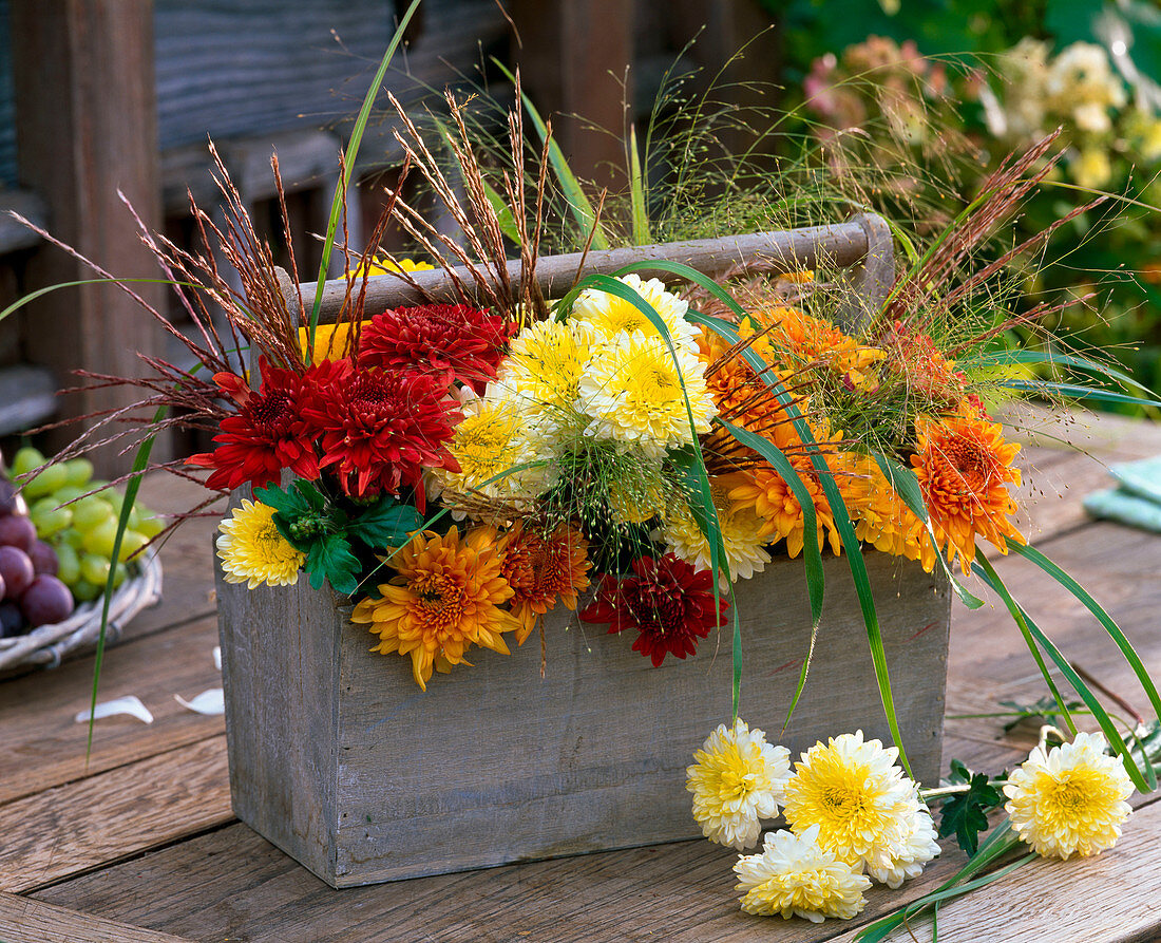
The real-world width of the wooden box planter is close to 39.2cm.
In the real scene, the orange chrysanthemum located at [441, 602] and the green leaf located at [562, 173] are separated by 29.6cm, point to point.
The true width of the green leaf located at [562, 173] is 0.9cm.
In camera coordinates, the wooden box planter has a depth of 105.0cm.
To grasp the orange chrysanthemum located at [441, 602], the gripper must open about 7.8cm.
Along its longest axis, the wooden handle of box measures 33.9cm.
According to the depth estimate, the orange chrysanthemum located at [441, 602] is 98.6cm from the camera.
